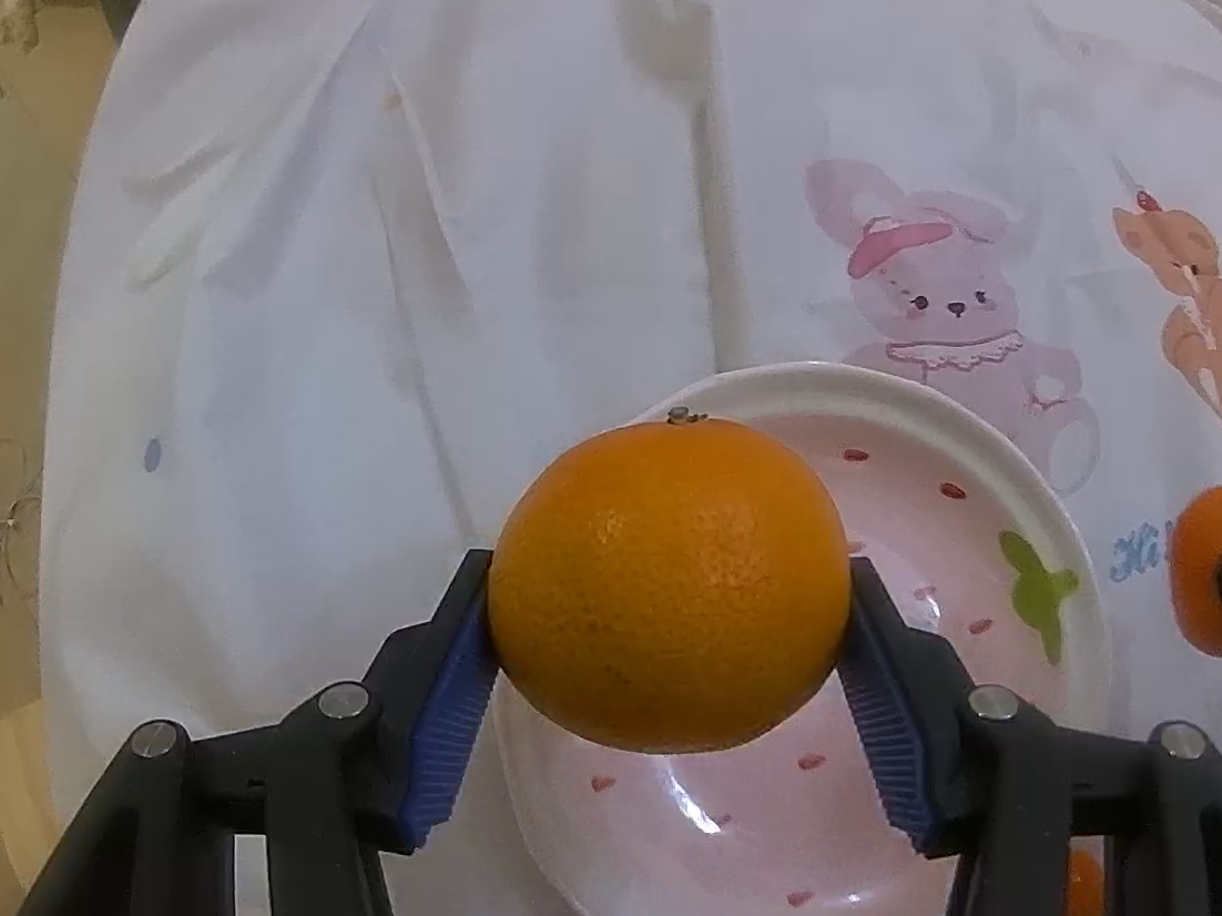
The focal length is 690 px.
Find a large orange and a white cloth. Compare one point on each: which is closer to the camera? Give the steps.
Large orange: at (671, 567), depth ~ 9.0 cm
White cloth: at (517, 101), depth ~ 25.8 cm
Comparison: 9.0 < 25.8
Answer: large orange
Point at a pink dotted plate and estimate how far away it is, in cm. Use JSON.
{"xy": [751, 873], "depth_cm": 16.3}
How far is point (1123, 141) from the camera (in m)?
0.31
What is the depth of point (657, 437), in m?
0.10
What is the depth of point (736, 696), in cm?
9.0
